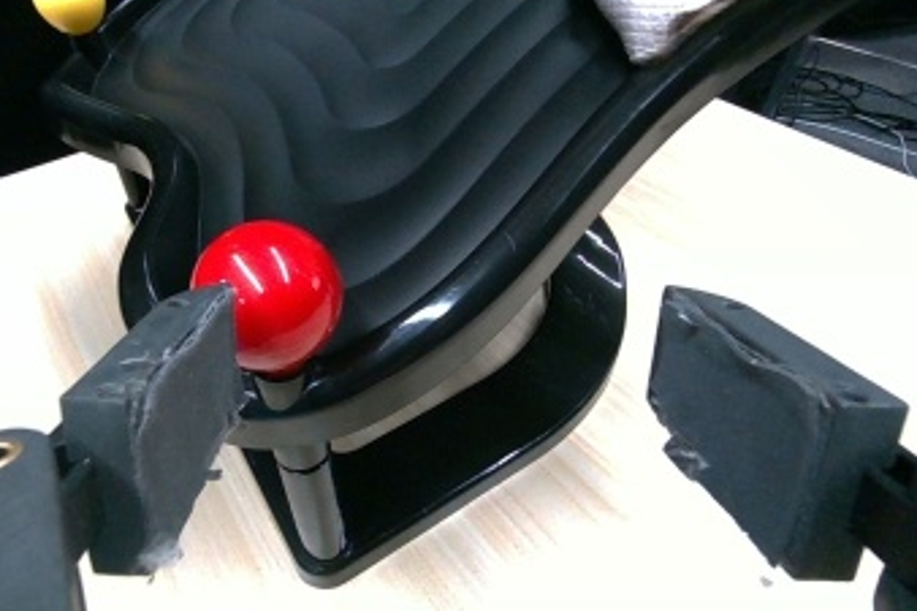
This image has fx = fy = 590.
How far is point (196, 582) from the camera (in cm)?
21.4
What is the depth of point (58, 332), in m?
0.304
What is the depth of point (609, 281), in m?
0.308
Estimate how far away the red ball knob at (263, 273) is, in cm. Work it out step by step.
Actual size ≈ 3.0 cm
Endpoints: (234, 226), (311, 351)
Apparent size = √((311 - 234)² + (351 - 226)²) = 147 px
Depth = focal length × actual size / apparent size = 590 × 3.0 / 147 = 12.0 cm
